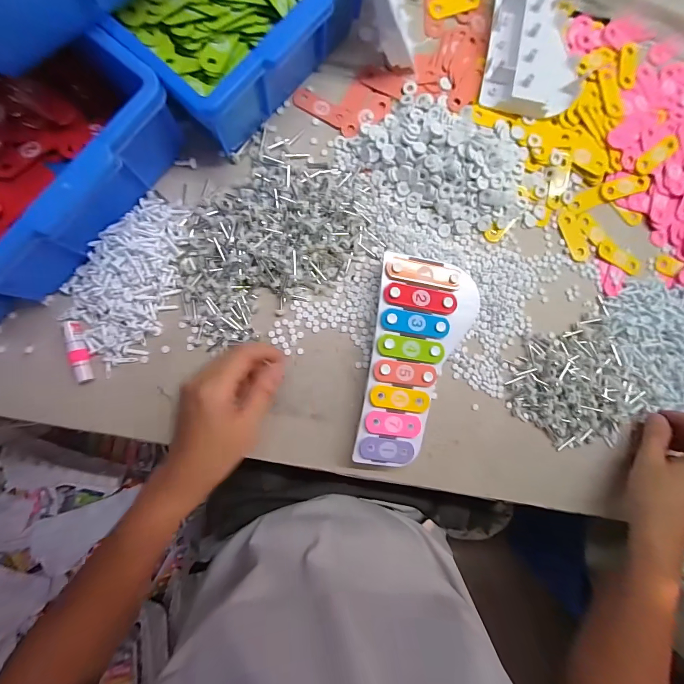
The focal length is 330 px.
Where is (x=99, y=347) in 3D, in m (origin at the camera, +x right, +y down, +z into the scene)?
(-0.262, 0.006, 0.360)

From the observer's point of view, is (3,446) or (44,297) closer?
(44,297)

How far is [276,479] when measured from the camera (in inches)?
17.83

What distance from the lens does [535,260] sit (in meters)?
0.416

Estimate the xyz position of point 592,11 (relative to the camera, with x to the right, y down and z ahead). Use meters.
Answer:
(0.321, -0.424, 0.427)

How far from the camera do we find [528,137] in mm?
399

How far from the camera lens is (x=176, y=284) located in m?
0.369

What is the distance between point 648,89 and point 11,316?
2.622 feet

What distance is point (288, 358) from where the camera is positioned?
1.257 ft

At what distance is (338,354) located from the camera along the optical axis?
391 mm

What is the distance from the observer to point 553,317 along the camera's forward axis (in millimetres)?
417

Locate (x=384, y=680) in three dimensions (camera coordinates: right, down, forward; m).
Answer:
(0.031, 0.246, 0.242)

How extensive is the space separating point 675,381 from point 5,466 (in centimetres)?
116.2

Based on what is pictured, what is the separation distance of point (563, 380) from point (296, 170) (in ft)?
1.324

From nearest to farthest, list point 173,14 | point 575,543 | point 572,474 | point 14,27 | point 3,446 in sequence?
point 14,27
point 173,14
point 572,474
point 3,446
point 575,543

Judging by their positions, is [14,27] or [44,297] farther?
[44,297]

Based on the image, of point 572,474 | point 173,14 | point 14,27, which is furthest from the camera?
point 572,474

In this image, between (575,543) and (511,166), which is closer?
(511,166)

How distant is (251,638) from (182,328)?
0.290m

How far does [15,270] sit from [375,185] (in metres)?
0.364

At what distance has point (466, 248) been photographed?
411mm

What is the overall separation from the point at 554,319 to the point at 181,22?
1.701 feet

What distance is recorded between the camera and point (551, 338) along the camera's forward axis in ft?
1.353
